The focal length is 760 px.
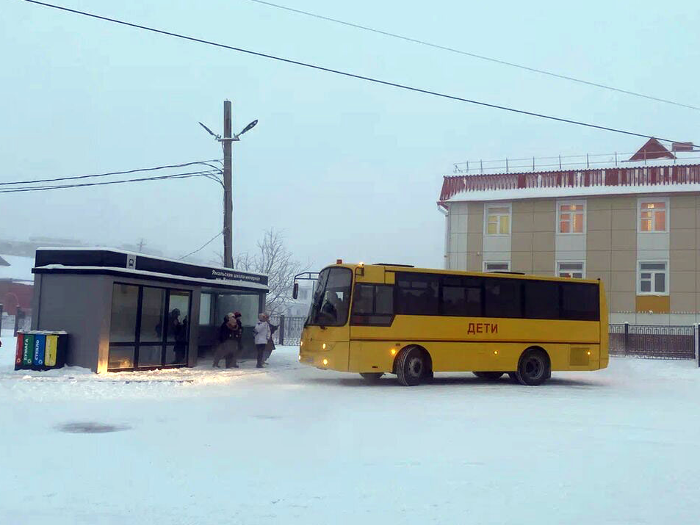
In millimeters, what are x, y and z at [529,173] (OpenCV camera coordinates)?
(8893, -4410, 37653)

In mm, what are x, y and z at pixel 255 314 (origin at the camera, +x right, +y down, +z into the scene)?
(-3075, 1695, 24860)

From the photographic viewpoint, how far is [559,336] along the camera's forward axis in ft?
69.1

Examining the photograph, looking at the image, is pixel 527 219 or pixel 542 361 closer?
pixel 542 361

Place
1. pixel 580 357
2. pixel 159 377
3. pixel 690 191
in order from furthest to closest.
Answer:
pixel 690 191, pixel 580 357, pixel 159 377

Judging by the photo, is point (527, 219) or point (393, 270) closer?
point (393, 270)

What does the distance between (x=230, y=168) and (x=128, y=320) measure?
7.66 metres

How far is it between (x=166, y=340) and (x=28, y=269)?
195 ft

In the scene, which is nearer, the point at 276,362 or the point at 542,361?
the point at 542,361

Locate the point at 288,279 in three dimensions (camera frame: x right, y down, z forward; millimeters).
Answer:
(-4324, 1186, 53656)

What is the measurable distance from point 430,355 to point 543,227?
19450 mm

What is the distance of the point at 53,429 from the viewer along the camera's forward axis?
10816 millimetres

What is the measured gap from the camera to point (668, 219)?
35.0 metres

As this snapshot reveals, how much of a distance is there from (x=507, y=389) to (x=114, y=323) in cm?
977

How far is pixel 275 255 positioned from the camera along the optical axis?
5435 centimetres

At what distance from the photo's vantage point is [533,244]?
1468 inches

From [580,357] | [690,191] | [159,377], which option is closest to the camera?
[159,377]

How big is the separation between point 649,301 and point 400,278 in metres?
20.0

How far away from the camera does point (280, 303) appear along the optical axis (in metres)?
53.1

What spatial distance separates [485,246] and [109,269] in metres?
24.1

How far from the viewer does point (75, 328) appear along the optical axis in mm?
17977

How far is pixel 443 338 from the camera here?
19.7 meters

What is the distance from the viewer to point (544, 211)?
37.2 metres
